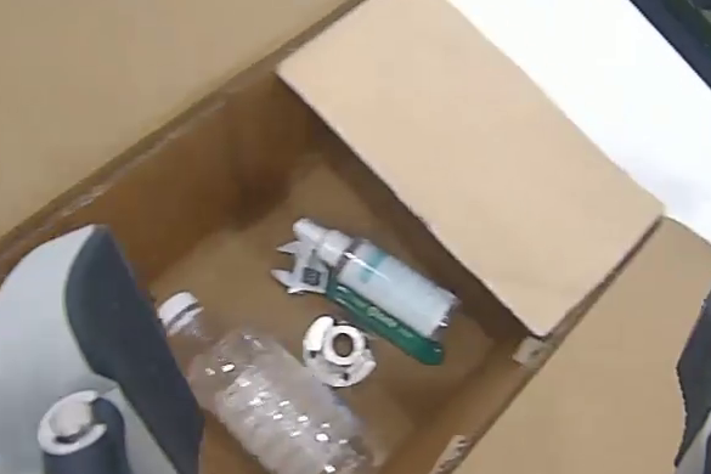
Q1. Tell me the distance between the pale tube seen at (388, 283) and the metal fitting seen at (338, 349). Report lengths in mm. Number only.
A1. 63

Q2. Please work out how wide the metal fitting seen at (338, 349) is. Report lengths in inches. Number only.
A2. 2.3

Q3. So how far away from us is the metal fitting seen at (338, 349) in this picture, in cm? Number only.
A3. 44.4

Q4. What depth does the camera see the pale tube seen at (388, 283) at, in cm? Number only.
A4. 44.3

